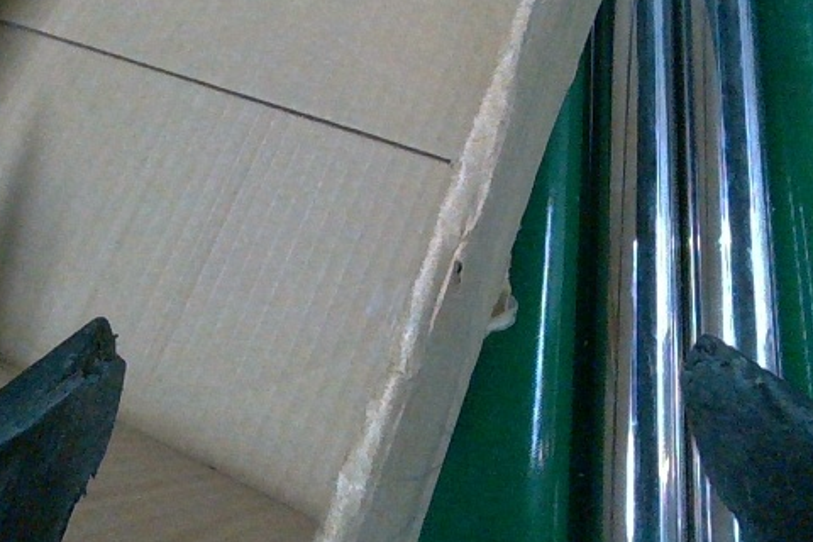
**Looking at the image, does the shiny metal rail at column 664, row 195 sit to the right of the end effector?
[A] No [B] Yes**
[B] Yes

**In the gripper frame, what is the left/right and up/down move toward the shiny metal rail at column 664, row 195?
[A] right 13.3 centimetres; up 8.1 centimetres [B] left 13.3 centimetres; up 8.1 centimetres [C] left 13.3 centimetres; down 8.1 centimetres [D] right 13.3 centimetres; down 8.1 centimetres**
[D] right 13.3 centimetres; down 8.1 centimetres

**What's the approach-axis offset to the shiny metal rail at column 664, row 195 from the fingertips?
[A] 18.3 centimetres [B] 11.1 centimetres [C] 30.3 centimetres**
[A] 18.3 centimetres

